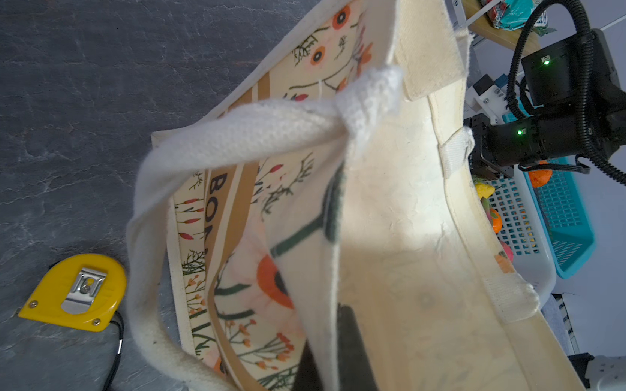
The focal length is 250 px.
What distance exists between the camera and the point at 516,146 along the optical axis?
312mm

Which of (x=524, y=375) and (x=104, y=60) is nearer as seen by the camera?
(x=524, y=375)

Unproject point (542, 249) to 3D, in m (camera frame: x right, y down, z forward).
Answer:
(0.426, 0.093, 0.447)

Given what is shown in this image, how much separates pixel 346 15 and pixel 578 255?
715 millimetres

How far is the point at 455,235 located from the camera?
279 millimetres

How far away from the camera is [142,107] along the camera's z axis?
0.968ft

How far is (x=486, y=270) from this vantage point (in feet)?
0.87

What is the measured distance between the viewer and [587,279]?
0.60 m

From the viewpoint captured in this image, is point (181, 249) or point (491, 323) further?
point (181, 249)

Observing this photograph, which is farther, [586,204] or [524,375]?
[586,204]

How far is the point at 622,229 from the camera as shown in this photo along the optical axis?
534 millimetres

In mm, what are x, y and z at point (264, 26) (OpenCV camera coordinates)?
(-76, -248, 387)

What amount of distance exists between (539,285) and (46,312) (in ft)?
2.14

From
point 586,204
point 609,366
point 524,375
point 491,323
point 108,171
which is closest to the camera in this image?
point 524,375

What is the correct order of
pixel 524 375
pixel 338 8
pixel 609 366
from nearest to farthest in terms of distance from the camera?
pixel 338 8 < pixel 524 375 < pixel 609 366

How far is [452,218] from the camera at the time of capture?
10.90 inches

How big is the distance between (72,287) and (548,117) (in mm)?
508

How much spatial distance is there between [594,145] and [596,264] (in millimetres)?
549

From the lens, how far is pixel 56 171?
10.02 inches

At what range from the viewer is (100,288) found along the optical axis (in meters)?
0.23

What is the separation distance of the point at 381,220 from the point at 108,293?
0.26 metres

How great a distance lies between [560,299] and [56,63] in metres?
1.07

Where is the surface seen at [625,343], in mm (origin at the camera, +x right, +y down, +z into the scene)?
(726, 322, 558)
